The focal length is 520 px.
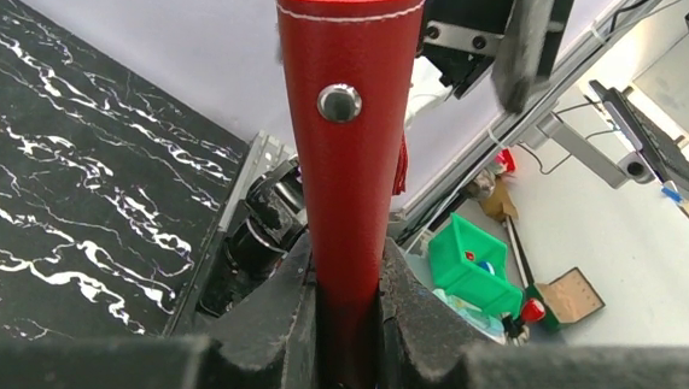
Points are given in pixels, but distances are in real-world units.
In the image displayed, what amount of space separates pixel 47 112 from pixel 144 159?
118 mm

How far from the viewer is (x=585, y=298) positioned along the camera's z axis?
2.638m

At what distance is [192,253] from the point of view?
1.960 ft

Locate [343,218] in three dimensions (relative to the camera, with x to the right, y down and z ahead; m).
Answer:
(0.000, 0.004, 0.097)

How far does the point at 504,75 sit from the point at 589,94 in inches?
26.77

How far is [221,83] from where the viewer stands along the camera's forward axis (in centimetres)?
81.1

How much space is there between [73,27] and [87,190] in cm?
34.5

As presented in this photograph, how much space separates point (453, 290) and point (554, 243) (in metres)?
2.542

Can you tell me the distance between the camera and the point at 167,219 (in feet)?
2.000

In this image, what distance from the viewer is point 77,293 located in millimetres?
478

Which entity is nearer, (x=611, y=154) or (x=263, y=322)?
(x=263, y=322)

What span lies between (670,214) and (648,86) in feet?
4.302

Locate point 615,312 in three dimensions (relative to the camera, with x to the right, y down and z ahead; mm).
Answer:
(1336, 581, 2537)

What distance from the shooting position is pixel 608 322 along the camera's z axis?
254.1cm

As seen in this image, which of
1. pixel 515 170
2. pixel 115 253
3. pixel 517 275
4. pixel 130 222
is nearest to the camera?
pixel 115 253

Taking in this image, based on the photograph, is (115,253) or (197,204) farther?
(197,204)

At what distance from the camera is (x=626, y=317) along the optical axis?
2.477 m

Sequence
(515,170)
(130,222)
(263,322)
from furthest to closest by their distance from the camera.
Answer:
(515,170)
(130,222)
(263,322)

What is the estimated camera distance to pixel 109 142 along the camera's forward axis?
636 mm

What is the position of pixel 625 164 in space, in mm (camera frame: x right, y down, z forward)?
(463, -50, 842)

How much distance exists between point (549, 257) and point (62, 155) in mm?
3028

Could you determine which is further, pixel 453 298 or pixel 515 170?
pixel 515 170

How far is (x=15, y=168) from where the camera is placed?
527mm
